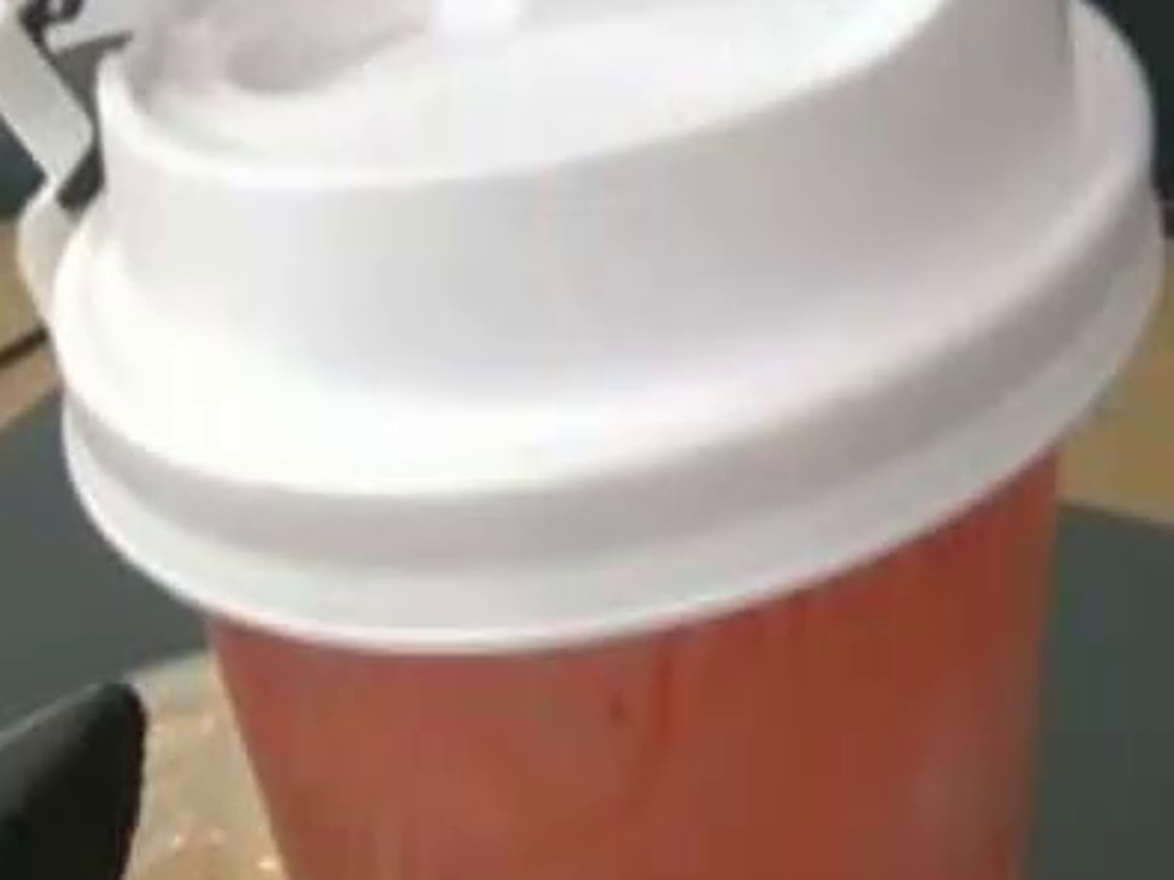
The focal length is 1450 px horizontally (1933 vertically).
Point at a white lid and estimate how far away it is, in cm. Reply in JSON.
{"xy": [560, 272], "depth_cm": 8.8}
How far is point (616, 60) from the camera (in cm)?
10.0
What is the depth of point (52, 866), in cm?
10.6
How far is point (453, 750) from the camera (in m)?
0.099
